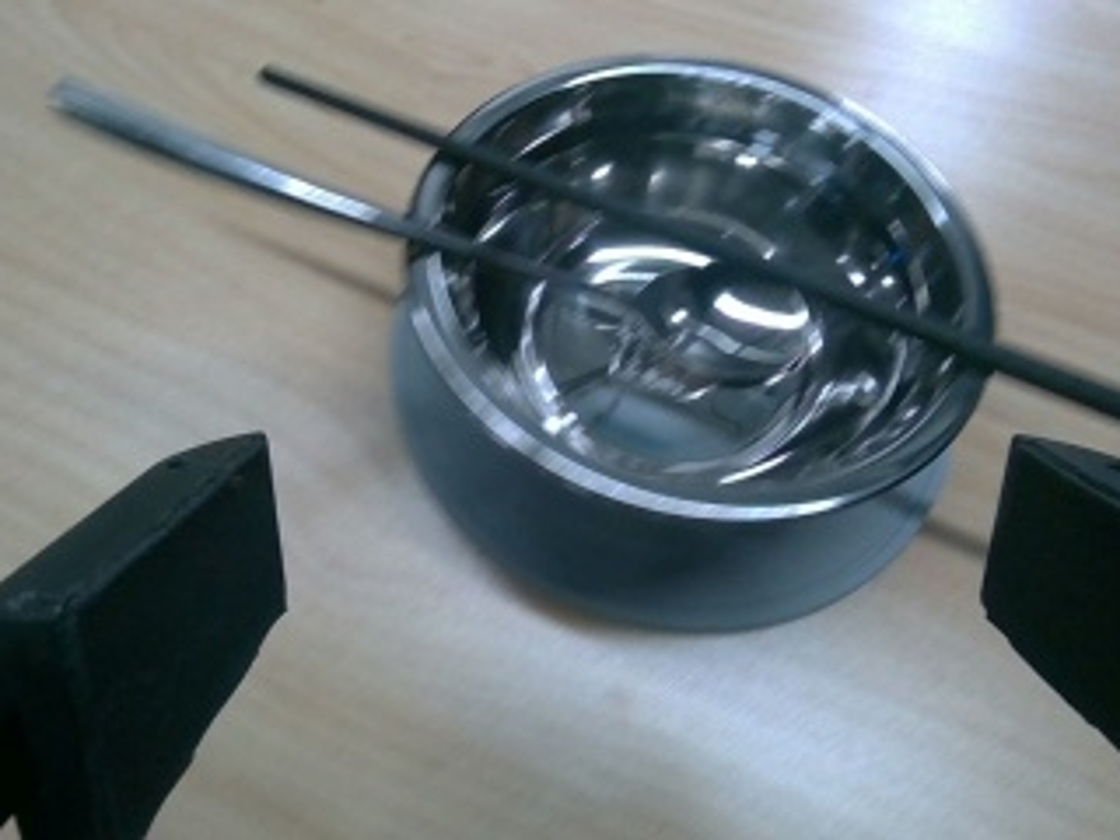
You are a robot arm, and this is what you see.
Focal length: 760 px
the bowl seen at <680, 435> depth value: 8.0 in
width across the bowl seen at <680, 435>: 4.9 in
